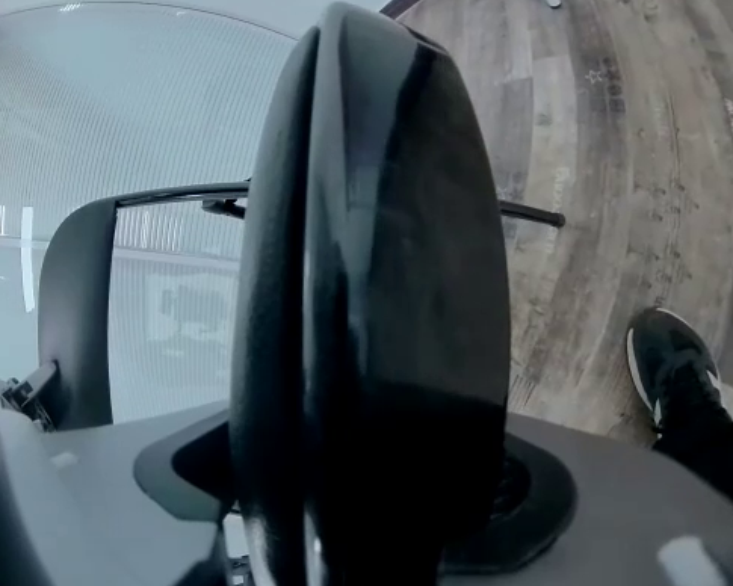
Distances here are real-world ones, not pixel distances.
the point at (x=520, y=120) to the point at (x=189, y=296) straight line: 1.261 meters
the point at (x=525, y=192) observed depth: 0.402 meters
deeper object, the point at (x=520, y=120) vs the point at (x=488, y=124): the point at (x=488, y=124)
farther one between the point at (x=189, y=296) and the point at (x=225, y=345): the point at (x=225, y=345)
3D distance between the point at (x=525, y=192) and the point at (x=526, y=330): 0.276 meters
